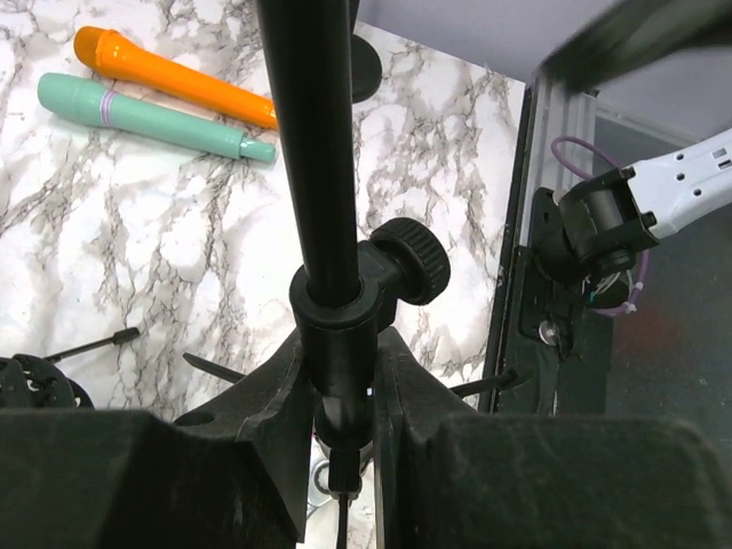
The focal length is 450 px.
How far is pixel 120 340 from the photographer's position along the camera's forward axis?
1.311 feet

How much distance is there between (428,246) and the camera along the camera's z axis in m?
0.102

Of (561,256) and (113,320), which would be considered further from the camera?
(561,256)

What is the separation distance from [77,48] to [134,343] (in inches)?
12.58

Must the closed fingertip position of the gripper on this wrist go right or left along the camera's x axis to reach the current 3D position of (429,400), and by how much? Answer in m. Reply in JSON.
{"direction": "right", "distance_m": 0.018}

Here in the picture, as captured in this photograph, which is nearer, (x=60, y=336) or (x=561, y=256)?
(x=60, y=336)

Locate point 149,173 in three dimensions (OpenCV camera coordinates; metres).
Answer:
(-0.233, -0.113, 0.472)

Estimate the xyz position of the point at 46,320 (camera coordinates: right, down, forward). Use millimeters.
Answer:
(-293, 37, 402)

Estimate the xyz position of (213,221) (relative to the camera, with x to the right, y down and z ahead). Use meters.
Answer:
(-0.163, -0.061, 0.468)

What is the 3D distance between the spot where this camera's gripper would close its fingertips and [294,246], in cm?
34.1

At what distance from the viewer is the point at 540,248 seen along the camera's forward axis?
1.707 ft

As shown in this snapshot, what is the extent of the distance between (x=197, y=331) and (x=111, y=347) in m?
0.075

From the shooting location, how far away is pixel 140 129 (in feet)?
1.532

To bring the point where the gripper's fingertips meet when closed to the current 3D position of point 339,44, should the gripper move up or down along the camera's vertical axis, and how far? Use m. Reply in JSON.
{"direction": "up", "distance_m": 0.046}

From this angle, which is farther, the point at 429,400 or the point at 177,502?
the point at 429,400

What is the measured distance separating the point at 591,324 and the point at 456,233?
0.615ft

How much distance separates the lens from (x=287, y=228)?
0.483 meters

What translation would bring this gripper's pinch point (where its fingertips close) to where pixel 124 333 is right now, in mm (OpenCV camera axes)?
(-213, 29, 249)

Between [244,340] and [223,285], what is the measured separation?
6.0 cm

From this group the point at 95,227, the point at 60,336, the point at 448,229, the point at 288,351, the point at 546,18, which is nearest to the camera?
the point at 288,351

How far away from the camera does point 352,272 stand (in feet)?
0.277

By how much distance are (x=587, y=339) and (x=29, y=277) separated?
57.7 centimetres

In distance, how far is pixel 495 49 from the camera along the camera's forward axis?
24.94 inches

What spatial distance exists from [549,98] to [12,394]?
68.1cm

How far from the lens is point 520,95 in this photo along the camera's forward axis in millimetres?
629

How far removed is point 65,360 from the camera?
1.292ft

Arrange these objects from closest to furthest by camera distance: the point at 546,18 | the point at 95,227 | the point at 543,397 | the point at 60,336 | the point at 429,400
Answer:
the point at 429,400 < the point at 60,336 < the point at 95,227 < the point at 543,397 < the point at 546,18
